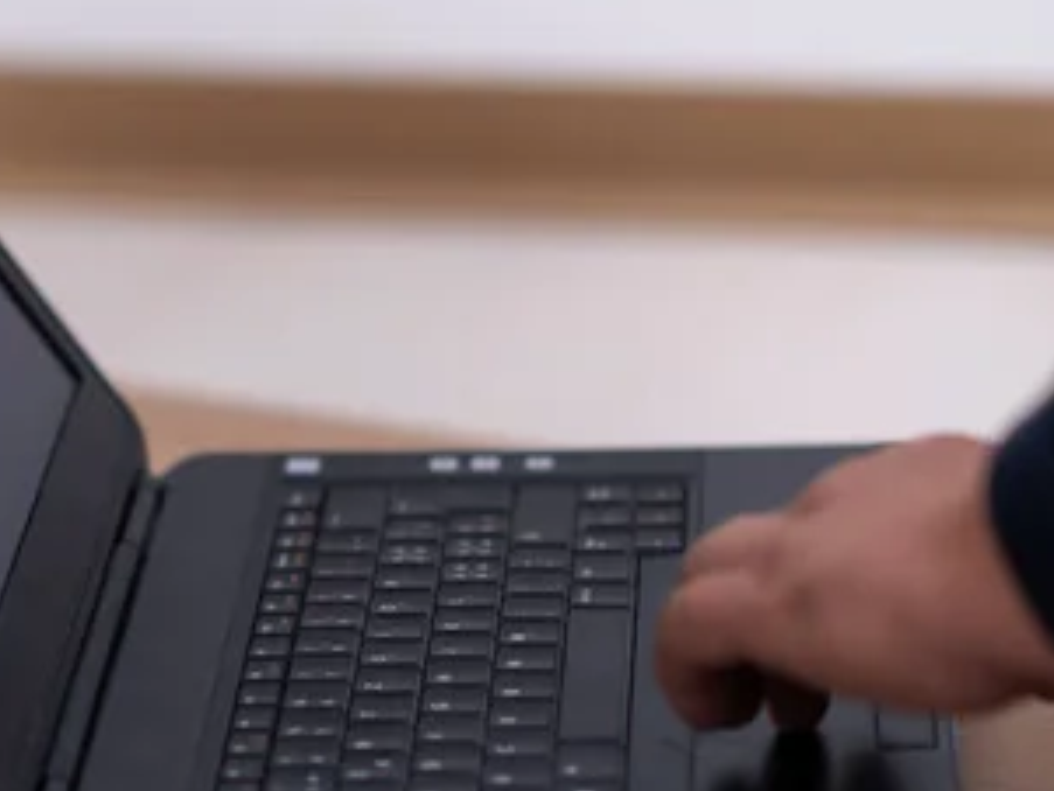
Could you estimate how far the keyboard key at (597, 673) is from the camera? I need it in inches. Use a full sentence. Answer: As far as I can tell, the keyboard key at (597, 673) is 44.8 in from the camera.
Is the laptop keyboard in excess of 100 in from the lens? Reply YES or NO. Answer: NO
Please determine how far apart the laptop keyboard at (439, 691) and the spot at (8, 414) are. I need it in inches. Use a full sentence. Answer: The real-world distance between the laptop keyboard at (439, 691) and the spot at (8, 414) is approximately 6.6 in.
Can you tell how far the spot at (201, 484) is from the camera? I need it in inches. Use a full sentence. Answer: The camera is separated from the spot at (201, 484) by 50.2 in.
